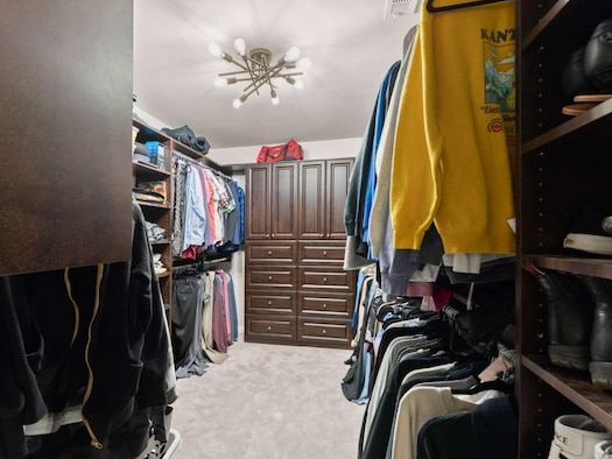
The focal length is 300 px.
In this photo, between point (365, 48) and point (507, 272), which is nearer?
point (507, 272)

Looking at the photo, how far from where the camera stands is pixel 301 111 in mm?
2884

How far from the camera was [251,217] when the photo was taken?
3555 mm

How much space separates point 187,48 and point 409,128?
1692 mm

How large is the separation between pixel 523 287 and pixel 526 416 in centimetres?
29

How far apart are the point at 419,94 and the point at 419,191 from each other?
0.84 feet

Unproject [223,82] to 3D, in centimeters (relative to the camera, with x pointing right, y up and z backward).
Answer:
(-56, 99, -200)

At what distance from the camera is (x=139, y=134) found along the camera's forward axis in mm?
2416

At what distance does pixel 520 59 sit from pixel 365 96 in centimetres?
203

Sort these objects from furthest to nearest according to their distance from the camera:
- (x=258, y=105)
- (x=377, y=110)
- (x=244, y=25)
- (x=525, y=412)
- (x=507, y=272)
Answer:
(x=258, y=105), (x=244, y=25), (x=377, y=110), (x=507, y=272), (x=525, y=412)

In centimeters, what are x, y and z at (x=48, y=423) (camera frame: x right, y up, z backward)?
(-66, -50, -70)

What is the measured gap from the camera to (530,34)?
700mm

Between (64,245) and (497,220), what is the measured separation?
895 mm

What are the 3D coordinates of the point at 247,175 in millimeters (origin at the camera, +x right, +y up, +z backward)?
(-705, 639, -3528)

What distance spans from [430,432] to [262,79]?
214 cm

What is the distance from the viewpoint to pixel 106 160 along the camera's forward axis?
57 centimetres

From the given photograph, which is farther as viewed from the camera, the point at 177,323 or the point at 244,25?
the point at 177,323

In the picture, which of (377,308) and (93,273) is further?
(377,308)

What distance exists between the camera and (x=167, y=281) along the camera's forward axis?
258 cm

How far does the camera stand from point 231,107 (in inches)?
108

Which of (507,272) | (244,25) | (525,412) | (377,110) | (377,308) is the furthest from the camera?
(377,308)

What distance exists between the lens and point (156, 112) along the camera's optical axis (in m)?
2.77

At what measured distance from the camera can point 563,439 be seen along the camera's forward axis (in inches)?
22.9
